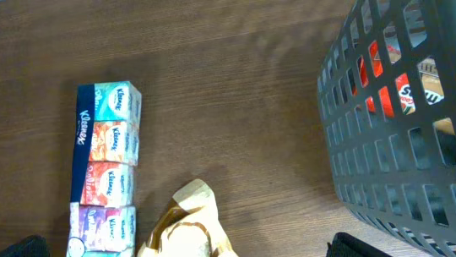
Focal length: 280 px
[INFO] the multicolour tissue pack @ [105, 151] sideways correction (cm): 11.2 to the left
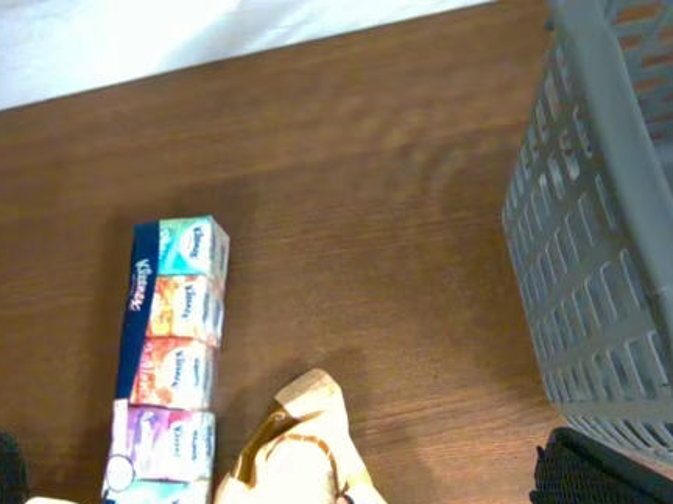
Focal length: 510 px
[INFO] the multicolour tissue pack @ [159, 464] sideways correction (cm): 10.1 to the left
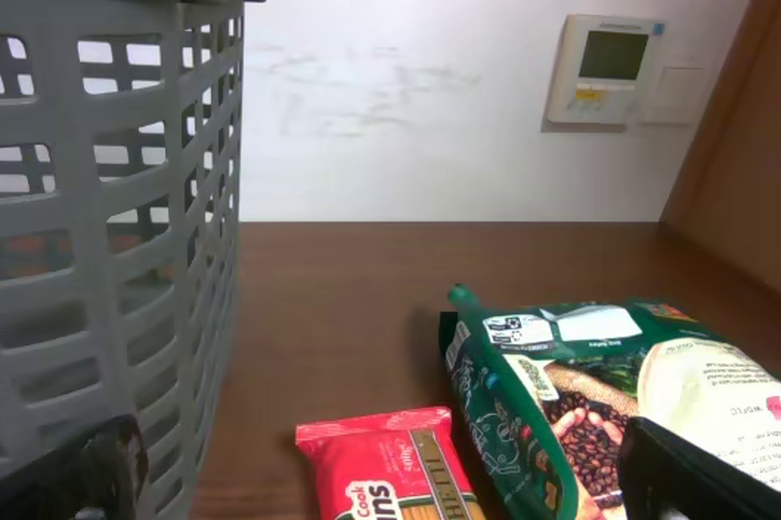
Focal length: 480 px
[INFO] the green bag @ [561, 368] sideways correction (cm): 11.2 to the right
